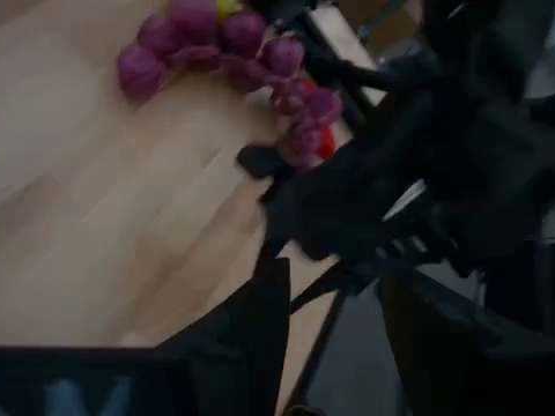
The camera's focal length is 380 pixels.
What's the length of the vector from the spot at pixel (198, 260) to the spot at pixel (274, 297)? In centimetres, please. Measured point to point, the spot at pixel (198, 260) and the spot at pixel (274, 297) are 33.1 centimeters apart.
Which is the far one, the spot at pixel (237, 190) or the spot at pixel (335, 68)? Of the spot at pixel (237, 190) and the spot at pixel (335, 68), the one sitting further away is the spot at pixel (335, 68).
Please compare the spot at pixel (94, 158) and the spot at pixel (171, 126) and say which is nearer to the camera. In this photo, of the spot at pixel (94, 158) and the spot at pixel (171, 126), the one closer to the camera is the spot at pixel (94, 158).
how far the spot at pixel (94, 158) from the spot at pixel (237, 190)
In centimetres, please. Between the spot at pixel (94, 158) and the spot at pixel (237, 190), the distance is 15.5 centimeters.
Estimate the distance that separates the spot at pixel (335, 68) and the spot at pixel (171, 126). In centimetres, please. As the crow flies, the spot at pixel (335, 68) to the spot at pixel (171, 126) is 27.9 centimeters.
Give me the depth of the spot at pixel (57, 249). In centimetres, please. The spot at pixel (57, 249) has a depth from the camera of 32.0 centimeters.
Please tell me the depth of the spot at pixel (274, 297) as seen from the camera. In centimetres, please. The spot at pixel (274, 297) appears at a camera distance of 7.9 centimeters.
